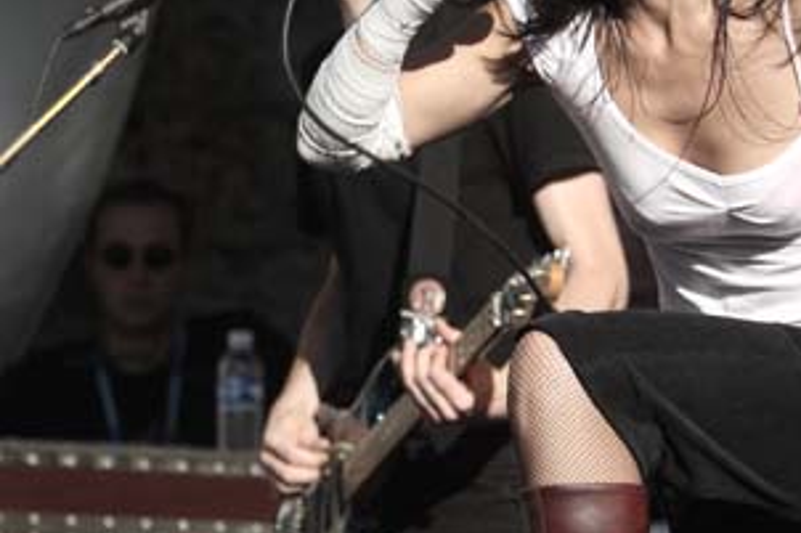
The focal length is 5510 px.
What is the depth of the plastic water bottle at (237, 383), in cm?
1160.0
